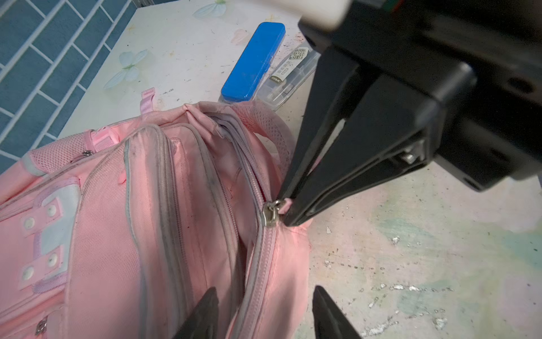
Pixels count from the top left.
Based on the photo, which is closer to the gripper's fingertips: the bag at pixel (132, 223) or the pink buckle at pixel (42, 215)?
Answer:
The bag.
left or right: which way does the bag at pixel (132, 223) go to reach the zip slider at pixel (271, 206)?
Answer:
Right.
To drag the blue pencil case at pixel (251, 67) across to the zip slider, does it go up or down in the image?
Answer:
Down.
Which direction, right or left, would a robot push the bag at pixel (132, 223) to get it to the blue pencil case at pixel (251, 67)?
Answer:
Right.
Relative to the camera, is the zip slider closer or farther than the bag at pixel (132, 223)?
Answer:
Closer.
in terms of distance from the camera, is the blue pencil case at pixel (251, 67) farther or closer than the zip slider?
Answer:
Farther.
